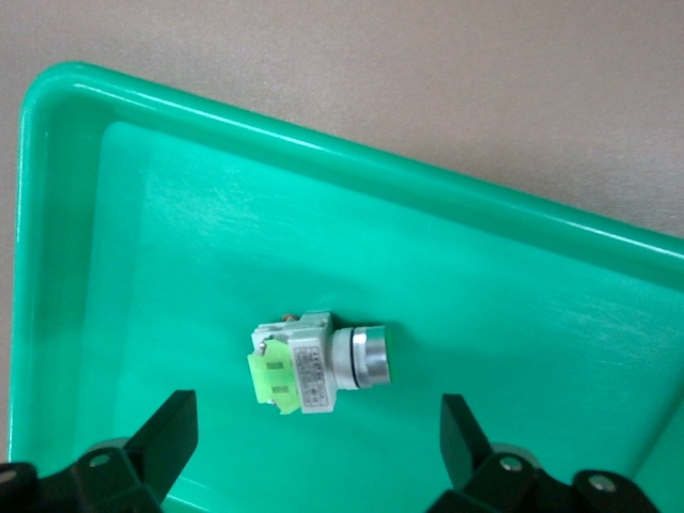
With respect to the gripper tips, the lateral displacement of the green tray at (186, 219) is 2.6 in to the left.
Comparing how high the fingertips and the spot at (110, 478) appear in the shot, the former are higher.
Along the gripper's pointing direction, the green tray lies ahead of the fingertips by 1.7 in.
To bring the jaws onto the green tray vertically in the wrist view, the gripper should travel 3.1 in up.
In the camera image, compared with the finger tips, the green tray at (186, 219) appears higher.
